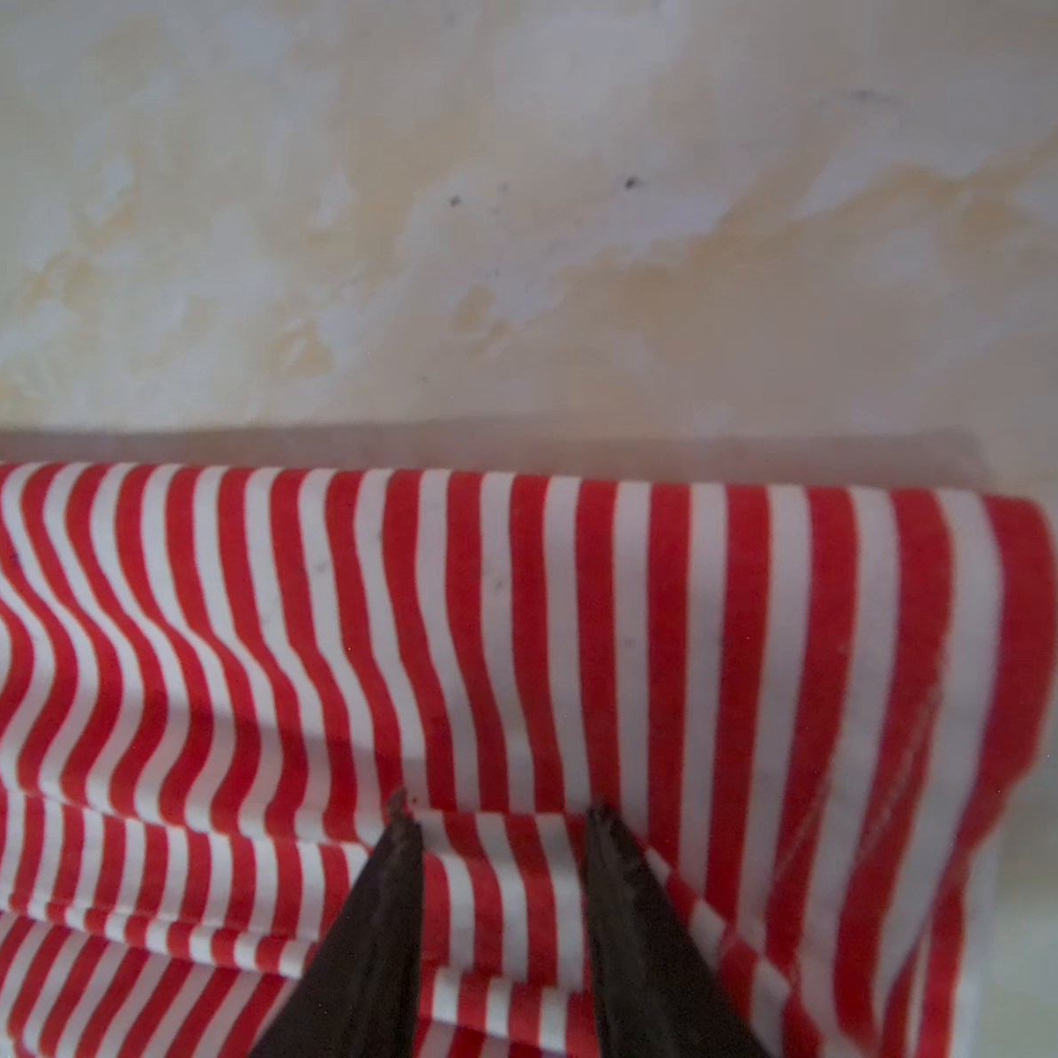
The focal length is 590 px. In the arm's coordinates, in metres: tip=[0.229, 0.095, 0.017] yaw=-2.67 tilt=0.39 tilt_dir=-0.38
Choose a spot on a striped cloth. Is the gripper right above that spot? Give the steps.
Striped cloth: pixel (63, 707)
Where the gripper would land: (497, 844)
Offset right in the image ≈ -0.086 m
Offset up in the image ≈ 0.011 m
Image right, in the arm's axes = (cos(yaw), sin(yaw)) = (cos(-2.67), sin(-2.67)) = (-0.891, -0.454)
Image up, in the arm's axes = (-sin(yaw), cos(yaw)) = (0.454, -0.891)
Move = offset right × image right + offset up × image up = -0.086 × (-0.891, -0.454) + 0.011 × (0.454, -0.891) = (0.082, 0.029) m
New position = tip + move = (0.229, 0.095) + (0.082, 0.029) = (0.311, 0.124) m
Distance to move = √(0.082² + 0.029²) = 0.087 m
Lined up (within 0.02 m)? 0.087 ≥ 0.02, so no
